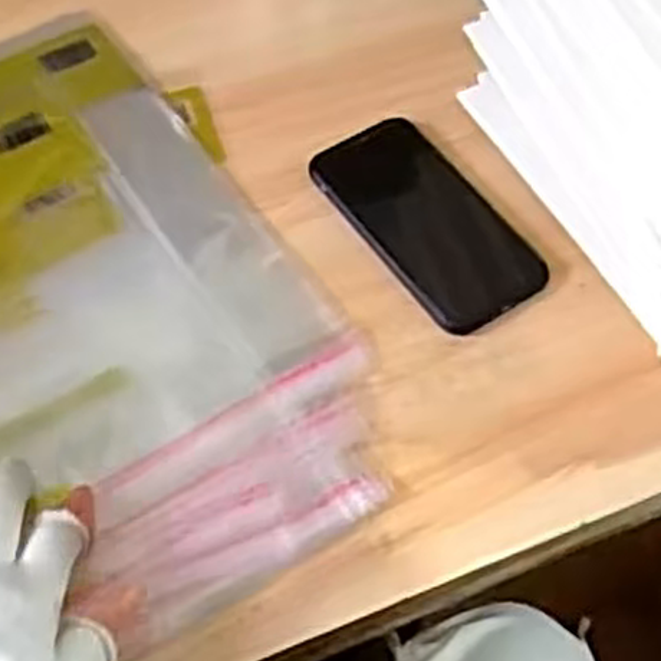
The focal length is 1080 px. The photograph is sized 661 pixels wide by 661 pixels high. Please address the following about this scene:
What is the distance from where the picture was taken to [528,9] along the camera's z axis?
577 mm

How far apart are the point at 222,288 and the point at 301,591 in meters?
0.18

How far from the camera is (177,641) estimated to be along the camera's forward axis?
516 mm

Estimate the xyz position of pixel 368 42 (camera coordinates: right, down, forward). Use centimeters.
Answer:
(2.5, -19.2, 72.6)

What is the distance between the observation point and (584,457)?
59.6cm

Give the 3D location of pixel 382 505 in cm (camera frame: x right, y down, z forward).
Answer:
(2.6, 8.9, 55.2)

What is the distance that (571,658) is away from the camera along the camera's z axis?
673 millimetres

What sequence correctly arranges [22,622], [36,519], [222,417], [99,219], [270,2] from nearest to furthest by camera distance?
[22,622]
[36,519]
[222,417]
[99,219]
[270,2]

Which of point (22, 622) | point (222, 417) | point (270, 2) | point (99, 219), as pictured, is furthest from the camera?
point (270, 2)

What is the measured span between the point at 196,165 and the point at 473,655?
1.123 feet

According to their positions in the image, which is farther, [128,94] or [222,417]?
[128,94]

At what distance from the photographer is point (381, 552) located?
1.780 ft

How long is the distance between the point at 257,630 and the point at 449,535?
0.11 metres

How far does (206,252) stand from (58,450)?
0.474 ft

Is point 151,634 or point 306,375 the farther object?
point 306,375

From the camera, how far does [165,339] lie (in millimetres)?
593

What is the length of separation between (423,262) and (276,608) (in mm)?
346

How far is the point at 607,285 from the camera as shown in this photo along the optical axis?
628mm

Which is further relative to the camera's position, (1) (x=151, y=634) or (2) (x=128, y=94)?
(2) (x=128, y=94)

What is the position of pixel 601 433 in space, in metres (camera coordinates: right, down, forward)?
(0.147, 0.056, 0.600)

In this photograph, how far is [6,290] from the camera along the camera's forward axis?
1.971ft

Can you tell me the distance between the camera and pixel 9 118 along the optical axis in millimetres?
660
